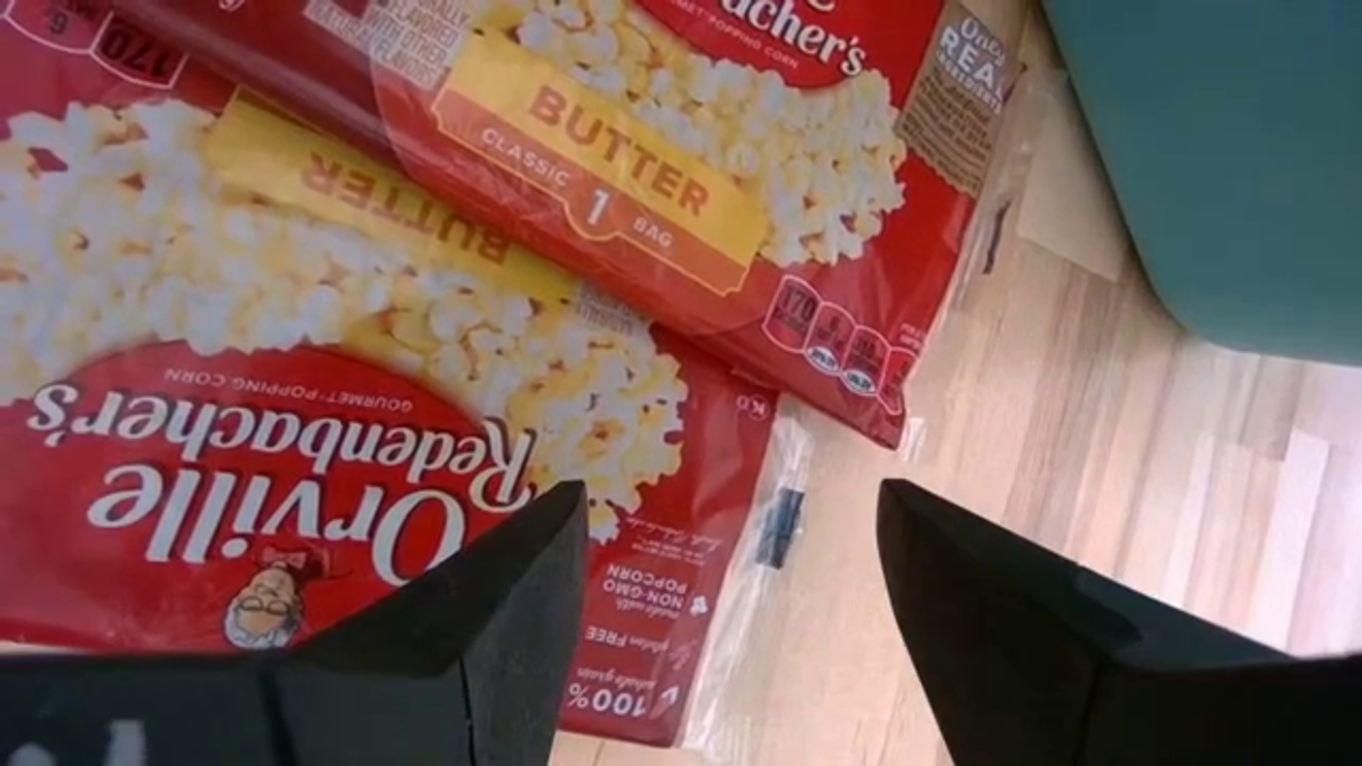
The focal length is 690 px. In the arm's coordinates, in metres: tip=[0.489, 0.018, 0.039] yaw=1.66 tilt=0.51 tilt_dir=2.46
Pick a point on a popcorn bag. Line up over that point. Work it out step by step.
Popcorn bag: pixel (726, 147)
Where the gripper would land: (672, 477)
Gap right in the image: about 0.009 m
Gap up in the image: about 0.064 m
Image right, in the arm's axes = (cos(yaw), sin(yaw)) = (cos(1.66), sin(1.66)) = (-0.089, 0.996)
Image up, in the arm's axes = (-sin(yaw), cos(yaw)) = (-0.996, -0.089)
Move = gap right * image right + gap up * image up = 0.009 * (-0.089, 0.996) + 0.064 * (-0.996, -0.089) = (-0.065, 0.003) m
New position = tip + move = (0.489, 0.018) + (-0.065, 0.003) = (0.424, 0.021) m
Length of the move = sqrt((-0.065)^2 + 0.003^2) = 0.065 m
Lined up to begin with (within 0.02 m)? 0.065 >= 0.02, so no
